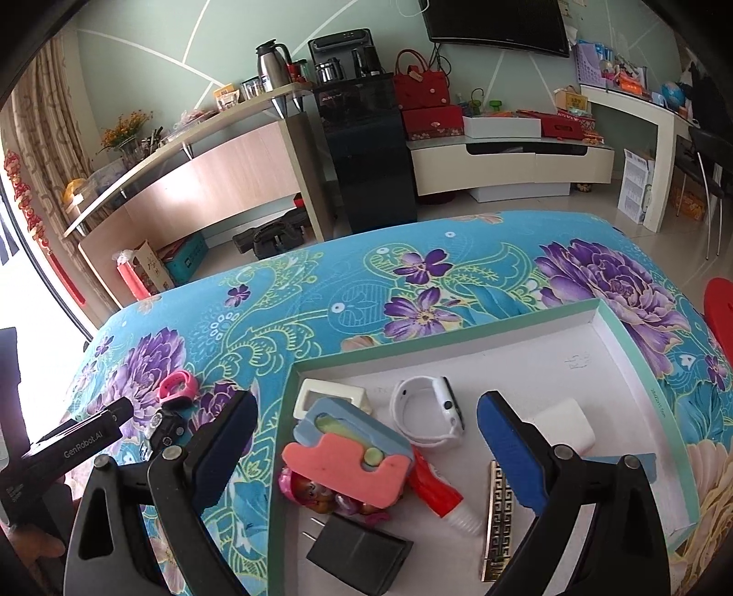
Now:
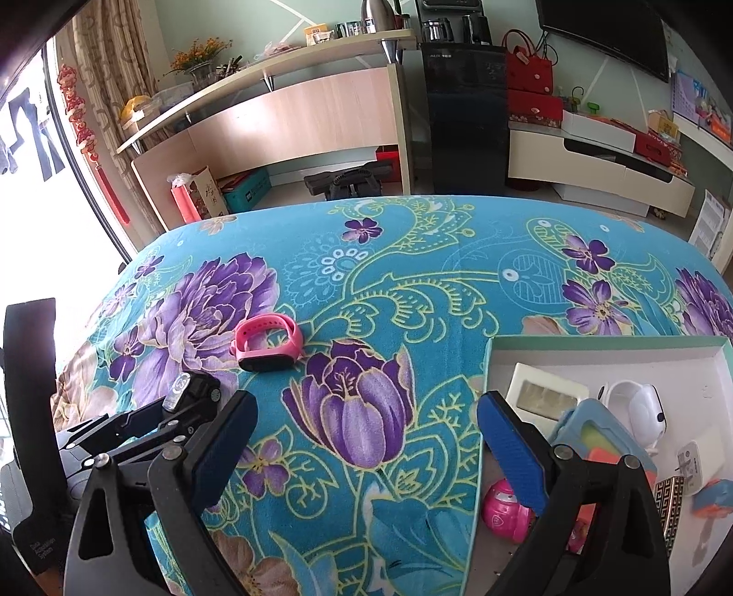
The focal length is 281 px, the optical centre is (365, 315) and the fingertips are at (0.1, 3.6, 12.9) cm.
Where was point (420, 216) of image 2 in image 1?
[279, 274]
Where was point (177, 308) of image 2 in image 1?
[126, 376]
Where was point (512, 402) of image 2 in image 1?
[296, 407]
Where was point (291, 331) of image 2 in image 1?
[187, 381]
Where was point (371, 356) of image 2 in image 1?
[236, 389]
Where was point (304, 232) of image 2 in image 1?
[202, 304]
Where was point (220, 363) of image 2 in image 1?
[154, 410]
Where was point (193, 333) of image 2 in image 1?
[137, 392]
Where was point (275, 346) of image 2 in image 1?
[183, 392]
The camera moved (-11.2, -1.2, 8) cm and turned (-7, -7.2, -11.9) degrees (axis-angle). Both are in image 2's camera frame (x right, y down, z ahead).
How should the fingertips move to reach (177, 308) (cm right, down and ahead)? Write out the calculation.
Same point in image 1: (126, 376)
Lens distortion: too large to triangulate
Depth ≈ 27.1 cm
Right of the camera ≈ -21.6 cm
Down from the camera ≈ -0.8 cm
Offset = (right, down, depth) - fingertips = (-21.6, -0.8, 27.1) - (0.1, 3.6, 12.9) = (-21.7, -4.4, 14.2) cm
Between the fingers? no
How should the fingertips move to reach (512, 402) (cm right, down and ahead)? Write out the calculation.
Same point in image 1: (296, 407)
Lens distortion: too large to triangulate
Depth ≈ 12.9 cm
Right of the camera ≈ 7.8 cm
Down from the camera ≈ 4.6 cm
Offset = (right, down, depth) - fingertips = (7.8, 4.6, 12.9) - (0.1, 3.6, 12.9) = (7.7, 1.0, 0.0) cm
Between the fingers? no
